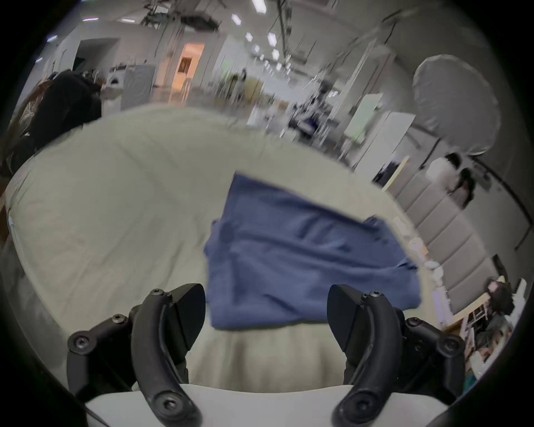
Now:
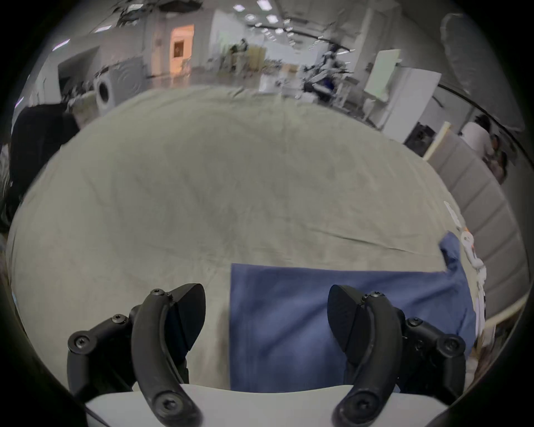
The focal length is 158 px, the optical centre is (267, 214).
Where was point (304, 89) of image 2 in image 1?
[288, 126]
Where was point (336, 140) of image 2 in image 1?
[298, 165]
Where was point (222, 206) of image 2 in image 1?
[226, 180]
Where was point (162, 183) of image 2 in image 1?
[192, 164]
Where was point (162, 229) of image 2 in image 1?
[195, 183]
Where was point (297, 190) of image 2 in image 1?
[266, 182]
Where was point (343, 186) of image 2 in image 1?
[294, 187]
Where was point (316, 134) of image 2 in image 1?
[284, 159]
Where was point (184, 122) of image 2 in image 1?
[200, 136]
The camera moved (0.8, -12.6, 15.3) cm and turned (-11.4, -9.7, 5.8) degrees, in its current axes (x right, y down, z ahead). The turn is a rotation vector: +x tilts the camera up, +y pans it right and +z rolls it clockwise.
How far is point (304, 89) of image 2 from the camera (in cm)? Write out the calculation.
Same point in image 1: (288, 126)
Lens distortion: too large to triangulate
Estimated depth ≈ 284.4 cm
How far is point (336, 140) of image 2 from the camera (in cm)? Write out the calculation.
Same point in image 1: (298, 165)
Lens distortion: too large to triangulate
Estimated depth ≈ 36.5 cm
